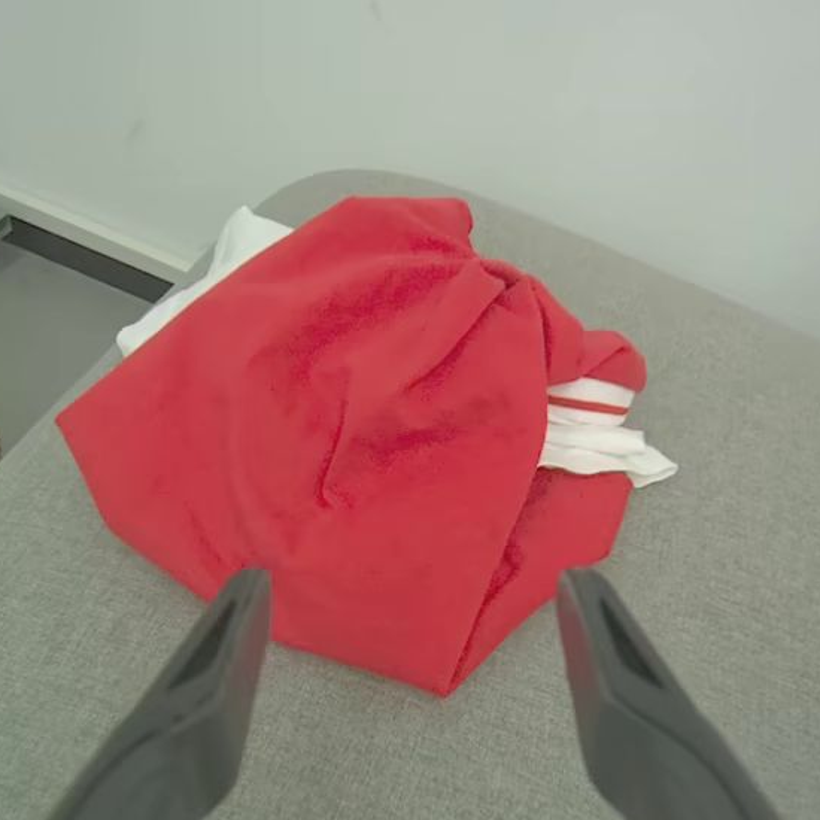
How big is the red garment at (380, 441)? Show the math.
Physical size ≈ 15.0 cm
Opposite edges: (205, 597), (548, 293)
Apparent size = √((548 - 205)² + (597 - 293)²) = 458 px
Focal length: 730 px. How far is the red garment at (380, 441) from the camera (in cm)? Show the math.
Distance from the camera = focal length × physical size / apparent size = 730 × 15.0 / 458 = 23.9 cm
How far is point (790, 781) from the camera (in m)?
0.226
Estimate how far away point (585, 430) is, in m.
0.263
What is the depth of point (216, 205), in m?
0.646
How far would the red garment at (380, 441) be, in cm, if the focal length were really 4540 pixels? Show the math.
Distance from the camera = focal length × physical size / apparent size = 4540 × 15.0 / 458 = 148.7 cm
